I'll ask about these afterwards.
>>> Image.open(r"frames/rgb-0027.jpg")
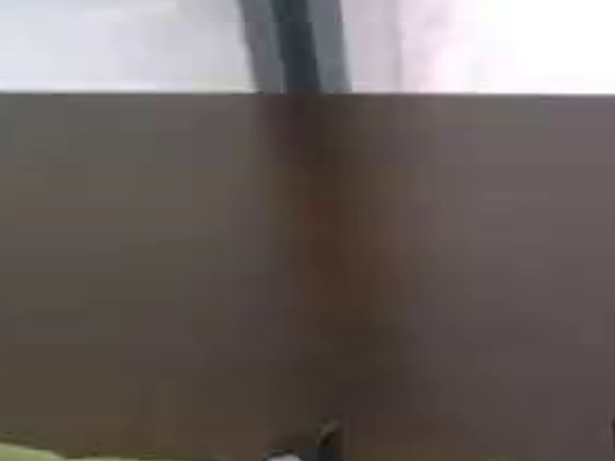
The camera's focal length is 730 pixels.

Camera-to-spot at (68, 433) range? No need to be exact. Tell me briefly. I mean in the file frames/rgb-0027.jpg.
0.35 m or so.
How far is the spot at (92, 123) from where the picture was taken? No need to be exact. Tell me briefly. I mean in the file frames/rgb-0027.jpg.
I'd say 0.65 m.
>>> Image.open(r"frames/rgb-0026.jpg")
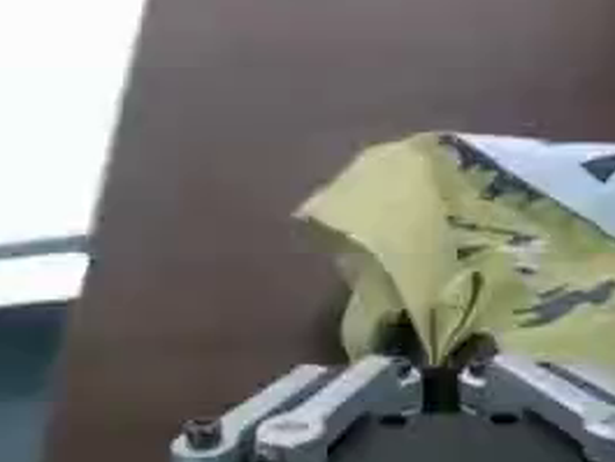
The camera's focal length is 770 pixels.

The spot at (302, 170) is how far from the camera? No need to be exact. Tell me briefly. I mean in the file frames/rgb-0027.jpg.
0.55 m from the camera.
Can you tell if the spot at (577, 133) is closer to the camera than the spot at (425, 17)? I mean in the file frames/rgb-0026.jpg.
yes
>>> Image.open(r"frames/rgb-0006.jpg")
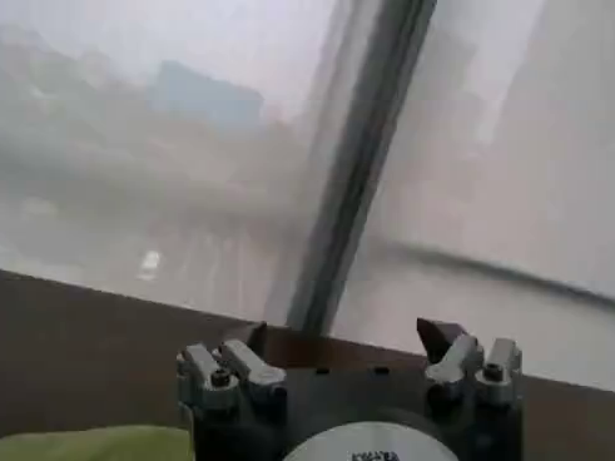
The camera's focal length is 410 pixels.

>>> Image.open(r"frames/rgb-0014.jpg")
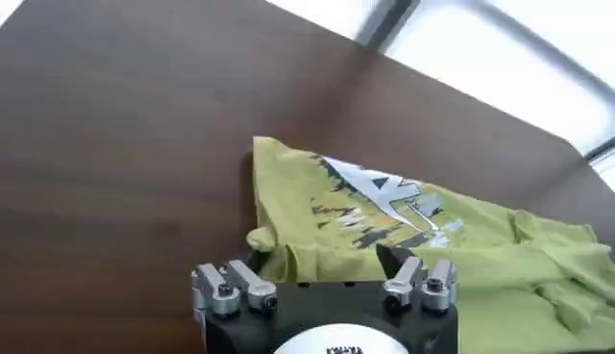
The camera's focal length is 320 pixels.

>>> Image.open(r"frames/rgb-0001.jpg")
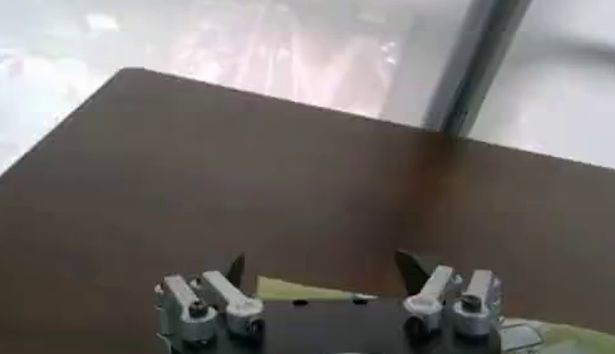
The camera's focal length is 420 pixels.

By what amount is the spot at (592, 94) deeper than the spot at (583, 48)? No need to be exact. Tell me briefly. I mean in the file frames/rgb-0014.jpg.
0.16 m behind.
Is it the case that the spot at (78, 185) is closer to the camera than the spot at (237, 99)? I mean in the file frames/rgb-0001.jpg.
yes
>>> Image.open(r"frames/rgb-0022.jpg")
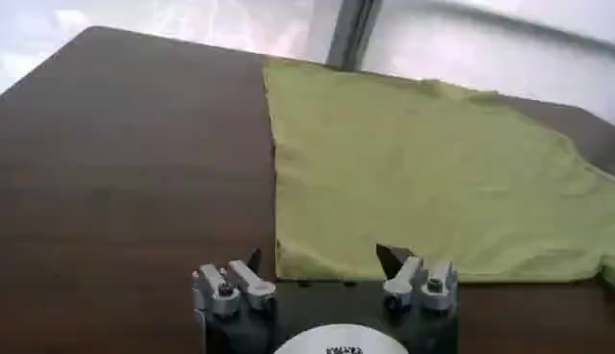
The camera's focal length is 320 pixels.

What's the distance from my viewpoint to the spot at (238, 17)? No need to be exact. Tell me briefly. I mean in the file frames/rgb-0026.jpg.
Depth: 0.45 m.
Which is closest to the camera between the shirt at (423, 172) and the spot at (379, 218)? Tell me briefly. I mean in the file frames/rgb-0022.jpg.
The spot at (379, 218) is nearer the lens.
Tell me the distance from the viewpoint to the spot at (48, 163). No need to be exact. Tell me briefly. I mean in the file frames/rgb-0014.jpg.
Somewhere near 0.24 m.
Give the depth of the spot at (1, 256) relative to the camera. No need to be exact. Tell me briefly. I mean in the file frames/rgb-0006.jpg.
0.72 m.
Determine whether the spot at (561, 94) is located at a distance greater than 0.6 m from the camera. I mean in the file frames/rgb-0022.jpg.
yes
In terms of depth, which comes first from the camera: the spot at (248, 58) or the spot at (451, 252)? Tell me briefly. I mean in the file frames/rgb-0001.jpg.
I'd say the spot at (451, 252).
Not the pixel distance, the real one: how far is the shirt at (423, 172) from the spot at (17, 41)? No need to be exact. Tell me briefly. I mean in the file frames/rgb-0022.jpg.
Best guess: 0.82 m.
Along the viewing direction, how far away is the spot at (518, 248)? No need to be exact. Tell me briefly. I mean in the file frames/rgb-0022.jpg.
Depth: 0.34 m.
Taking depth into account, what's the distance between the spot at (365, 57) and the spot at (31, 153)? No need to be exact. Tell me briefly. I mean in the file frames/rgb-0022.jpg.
Around 0.77 m, point to point.
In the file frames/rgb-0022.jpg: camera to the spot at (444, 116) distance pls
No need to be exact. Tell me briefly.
That's 0.56 m.
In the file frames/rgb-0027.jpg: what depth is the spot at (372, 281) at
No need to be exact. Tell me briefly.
Estimated at 0.42 m.
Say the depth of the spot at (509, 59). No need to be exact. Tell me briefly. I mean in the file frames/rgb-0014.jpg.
Approximately 0.90 m.
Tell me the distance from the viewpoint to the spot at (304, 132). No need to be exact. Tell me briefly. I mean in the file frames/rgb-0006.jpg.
Maybe 0.75 m.
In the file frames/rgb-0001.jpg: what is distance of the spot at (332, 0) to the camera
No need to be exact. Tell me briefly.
0.66 m from the camera.
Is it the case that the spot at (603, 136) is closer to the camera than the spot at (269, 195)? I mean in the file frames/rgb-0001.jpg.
no
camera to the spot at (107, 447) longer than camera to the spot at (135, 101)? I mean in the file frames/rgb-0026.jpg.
no
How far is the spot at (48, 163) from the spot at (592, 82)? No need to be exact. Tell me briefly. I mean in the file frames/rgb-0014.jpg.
That's roughly 1.37 m.
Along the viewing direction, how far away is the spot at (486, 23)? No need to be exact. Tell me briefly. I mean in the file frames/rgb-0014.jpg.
0.79 m or so.
